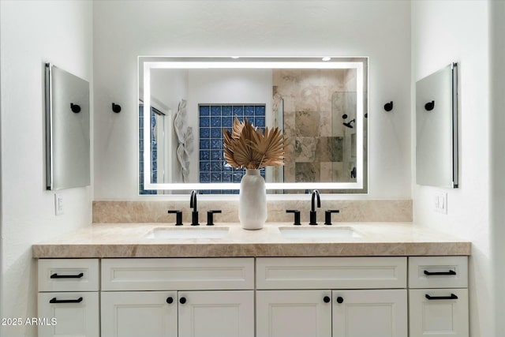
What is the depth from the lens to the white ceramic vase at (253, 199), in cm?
201.8
